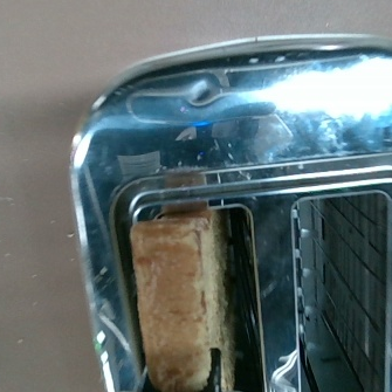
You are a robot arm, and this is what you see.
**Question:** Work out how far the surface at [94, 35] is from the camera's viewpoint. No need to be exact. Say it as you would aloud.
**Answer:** thirty-two centimetres

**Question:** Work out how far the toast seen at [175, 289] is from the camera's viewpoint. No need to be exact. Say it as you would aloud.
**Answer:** thirteen centimetres

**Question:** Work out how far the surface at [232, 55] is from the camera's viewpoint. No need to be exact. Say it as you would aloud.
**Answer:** fifteen centimetres

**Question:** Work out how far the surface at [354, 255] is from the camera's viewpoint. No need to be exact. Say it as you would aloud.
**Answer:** twenty-one centimetres

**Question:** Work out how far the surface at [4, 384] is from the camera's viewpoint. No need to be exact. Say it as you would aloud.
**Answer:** forty centimetres

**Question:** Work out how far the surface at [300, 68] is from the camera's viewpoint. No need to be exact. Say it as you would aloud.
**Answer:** fifteen centimetres

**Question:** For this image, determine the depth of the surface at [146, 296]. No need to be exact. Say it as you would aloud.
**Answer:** thirteen centimetres

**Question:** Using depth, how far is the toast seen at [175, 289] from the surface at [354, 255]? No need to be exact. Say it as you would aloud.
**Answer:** eleven centimetres

